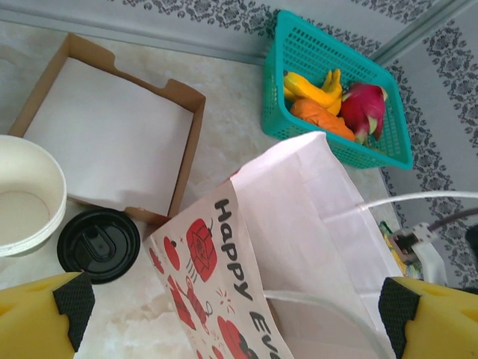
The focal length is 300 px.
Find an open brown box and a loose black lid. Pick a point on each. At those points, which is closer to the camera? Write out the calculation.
Open brown box: at (113, 131), depth ≈ 42.0 cm
Loose black lid: at (98, 242), depth ≈ 35.7 cm
Depths: 35.7 < 42.0
Answer: loose black lid
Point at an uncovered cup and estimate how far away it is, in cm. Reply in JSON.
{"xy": [26, 197], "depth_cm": 30.8}
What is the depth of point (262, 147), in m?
0.56
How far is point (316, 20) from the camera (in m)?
0.62
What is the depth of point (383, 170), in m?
0.80
